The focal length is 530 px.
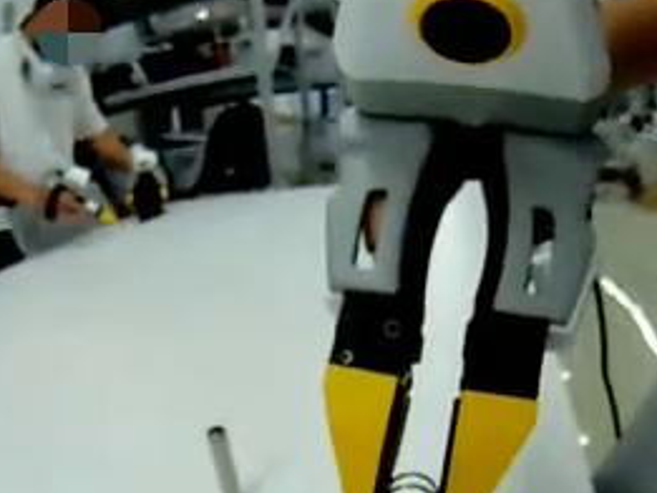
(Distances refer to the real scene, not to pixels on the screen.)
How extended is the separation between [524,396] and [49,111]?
1535mm

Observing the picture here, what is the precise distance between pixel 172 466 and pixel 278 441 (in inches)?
3.09

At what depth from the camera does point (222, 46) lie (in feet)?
7.145

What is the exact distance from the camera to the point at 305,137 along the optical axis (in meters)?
2.648

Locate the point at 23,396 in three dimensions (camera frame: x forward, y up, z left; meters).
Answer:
(0.471, -0.139, 0.317)

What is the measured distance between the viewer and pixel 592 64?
124 millimetres

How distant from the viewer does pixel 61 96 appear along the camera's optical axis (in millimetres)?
1371

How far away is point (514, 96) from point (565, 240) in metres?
0.042

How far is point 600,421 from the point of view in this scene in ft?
4.933

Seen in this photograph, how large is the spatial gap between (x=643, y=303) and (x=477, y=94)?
109.63 inches

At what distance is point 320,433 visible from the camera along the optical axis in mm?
361

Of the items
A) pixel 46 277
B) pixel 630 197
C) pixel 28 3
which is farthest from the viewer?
pixel 630 197

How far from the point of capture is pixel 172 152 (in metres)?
2.524

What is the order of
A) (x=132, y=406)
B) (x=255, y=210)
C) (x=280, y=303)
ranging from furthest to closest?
(x=255, y=210)
(x=280, y=303)
(x=132, y=406)

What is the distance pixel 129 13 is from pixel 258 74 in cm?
118.4

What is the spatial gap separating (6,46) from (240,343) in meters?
1.235

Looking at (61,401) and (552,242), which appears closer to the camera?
(552,242)

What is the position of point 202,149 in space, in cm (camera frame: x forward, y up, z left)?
(246.5, 47.3, 59.0)

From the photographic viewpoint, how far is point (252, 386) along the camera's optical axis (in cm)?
44.6

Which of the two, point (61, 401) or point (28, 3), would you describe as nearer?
point (61, 401)

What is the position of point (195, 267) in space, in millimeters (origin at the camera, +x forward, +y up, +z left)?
(864, -31, 220)

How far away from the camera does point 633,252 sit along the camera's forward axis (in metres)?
3.241
